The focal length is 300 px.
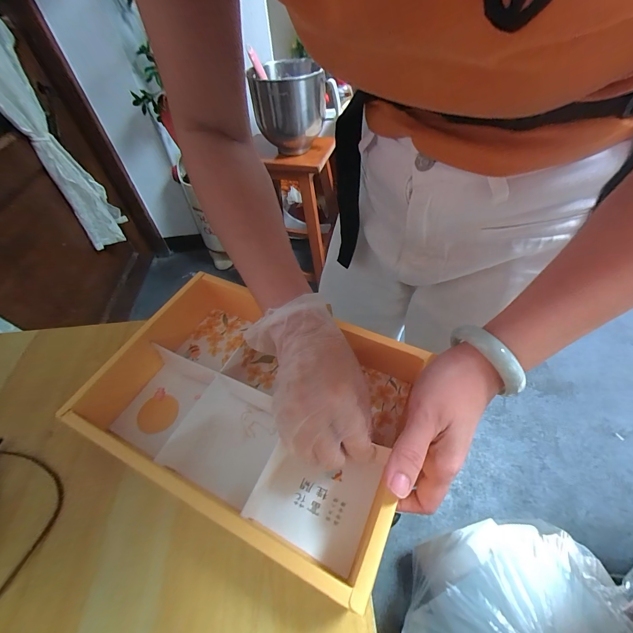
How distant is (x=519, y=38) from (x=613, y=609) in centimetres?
63.7

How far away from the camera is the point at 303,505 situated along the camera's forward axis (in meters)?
0.236

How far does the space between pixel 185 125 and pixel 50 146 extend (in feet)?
3.644

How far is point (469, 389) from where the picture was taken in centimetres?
20.6

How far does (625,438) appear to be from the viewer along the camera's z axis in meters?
0.993

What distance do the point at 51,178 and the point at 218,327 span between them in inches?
46.80

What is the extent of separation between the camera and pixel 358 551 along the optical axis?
0.711 feet

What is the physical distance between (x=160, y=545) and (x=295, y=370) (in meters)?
0.164

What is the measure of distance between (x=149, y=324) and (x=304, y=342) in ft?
0.516

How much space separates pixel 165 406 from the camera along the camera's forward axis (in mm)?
287

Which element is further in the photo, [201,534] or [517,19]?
[201,534]

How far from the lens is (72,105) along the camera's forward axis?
106.7cm

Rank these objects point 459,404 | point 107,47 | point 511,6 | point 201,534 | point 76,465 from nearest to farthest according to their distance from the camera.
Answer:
point 511,6 < point 459,404 < point 201,534 < point 76,465 < point 107,47

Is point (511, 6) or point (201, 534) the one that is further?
point (201, 534)

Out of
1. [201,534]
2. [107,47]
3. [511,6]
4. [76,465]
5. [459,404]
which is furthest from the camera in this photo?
[107,47]

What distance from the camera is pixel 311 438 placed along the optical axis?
0.204 meters

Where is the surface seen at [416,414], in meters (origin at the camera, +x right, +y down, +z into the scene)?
(0.067, 0.066, 0.204)

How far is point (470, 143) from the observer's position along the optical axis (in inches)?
10.04

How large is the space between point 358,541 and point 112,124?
1.657 meters

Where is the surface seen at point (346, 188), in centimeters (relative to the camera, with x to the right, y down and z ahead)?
(3.9, -16.7, 39.7)

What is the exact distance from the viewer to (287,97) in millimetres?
855

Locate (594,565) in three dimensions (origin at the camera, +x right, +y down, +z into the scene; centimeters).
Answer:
(48.2, 43.1, 52.4)
